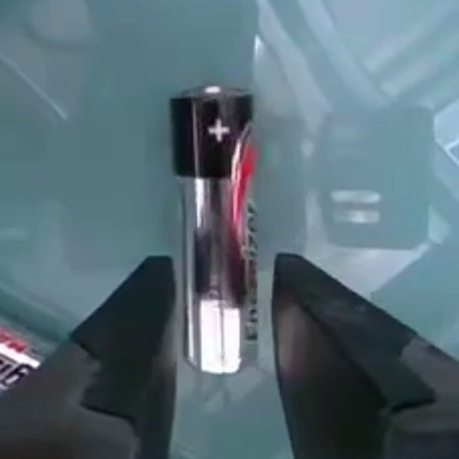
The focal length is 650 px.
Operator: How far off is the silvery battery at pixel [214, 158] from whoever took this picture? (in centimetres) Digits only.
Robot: 10.6
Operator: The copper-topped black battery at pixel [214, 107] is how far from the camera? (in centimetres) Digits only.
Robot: 10.5
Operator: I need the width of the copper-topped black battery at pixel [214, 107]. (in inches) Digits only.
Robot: 0.5
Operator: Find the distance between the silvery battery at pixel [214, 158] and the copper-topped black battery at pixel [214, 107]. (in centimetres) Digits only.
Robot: 0.8
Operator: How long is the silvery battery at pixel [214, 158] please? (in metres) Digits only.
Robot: 0.049
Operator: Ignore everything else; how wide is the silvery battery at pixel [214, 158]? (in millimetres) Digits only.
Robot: 12
